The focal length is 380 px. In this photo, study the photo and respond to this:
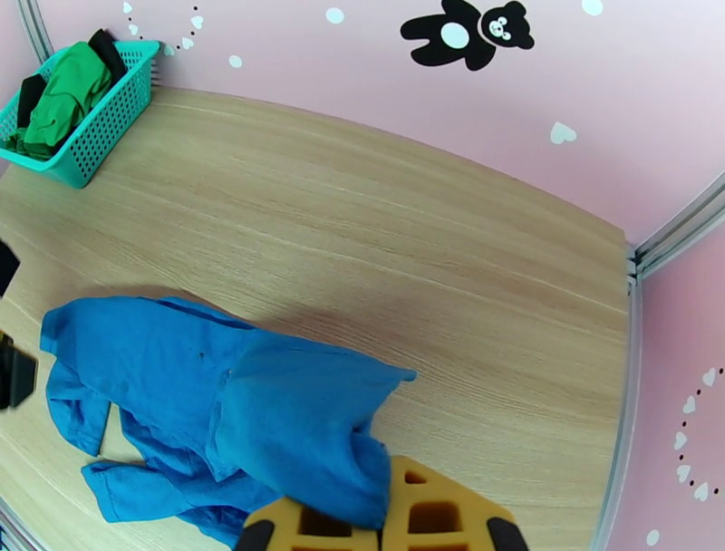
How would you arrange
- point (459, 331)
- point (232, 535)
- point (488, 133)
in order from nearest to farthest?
point (232, 535), point (459, 331), point (488, 133)

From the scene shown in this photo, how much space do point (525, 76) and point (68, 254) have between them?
1.972 feet

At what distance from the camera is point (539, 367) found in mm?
391

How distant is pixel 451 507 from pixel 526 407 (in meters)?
0.350

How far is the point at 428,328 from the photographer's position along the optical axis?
1.292ft

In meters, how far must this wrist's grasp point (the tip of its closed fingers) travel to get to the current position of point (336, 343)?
0.289

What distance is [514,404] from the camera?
0.372 metres

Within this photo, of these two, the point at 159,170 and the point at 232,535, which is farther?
the point at 159,170

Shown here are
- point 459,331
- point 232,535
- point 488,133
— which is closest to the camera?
point 232,535

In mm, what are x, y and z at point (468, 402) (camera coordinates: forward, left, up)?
(368, -95, -119)

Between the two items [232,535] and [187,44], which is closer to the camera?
[232,535]

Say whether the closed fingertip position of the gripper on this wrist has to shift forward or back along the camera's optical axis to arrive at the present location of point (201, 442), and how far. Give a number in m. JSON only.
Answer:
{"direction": "forward", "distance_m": 0.210}

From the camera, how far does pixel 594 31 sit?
26.3cm

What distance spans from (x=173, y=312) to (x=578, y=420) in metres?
0.455

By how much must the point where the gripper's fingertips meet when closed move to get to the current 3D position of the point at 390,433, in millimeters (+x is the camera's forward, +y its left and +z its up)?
(257, -13, -93)

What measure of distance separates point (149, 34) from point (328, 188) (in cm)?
40.2

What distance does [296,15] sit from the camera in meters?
0.357

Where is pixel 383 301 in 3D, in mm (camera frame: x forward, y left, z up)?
(399, -9, -17)

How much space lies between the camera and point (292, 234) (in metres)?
0.416

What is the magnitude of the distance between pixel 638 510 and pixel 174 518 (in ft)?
1.819

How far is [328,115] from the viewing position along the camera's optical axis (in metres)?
0.495

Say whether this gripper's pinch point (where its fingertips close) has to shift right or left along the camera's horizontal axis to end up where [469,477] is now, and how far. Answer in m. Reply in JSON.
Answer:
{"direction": "right", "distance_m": 0.093}

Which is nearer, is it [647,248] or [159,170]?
[159,170]

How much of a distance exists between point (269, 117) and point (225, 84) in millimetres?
102

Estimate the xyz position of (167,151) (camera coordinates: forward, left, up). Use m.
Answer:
(0.444, 0.287, 0.184)

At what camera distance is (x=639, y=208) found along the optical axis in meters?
0.443

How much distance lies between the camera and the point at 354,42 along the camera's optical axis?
1.242 feet
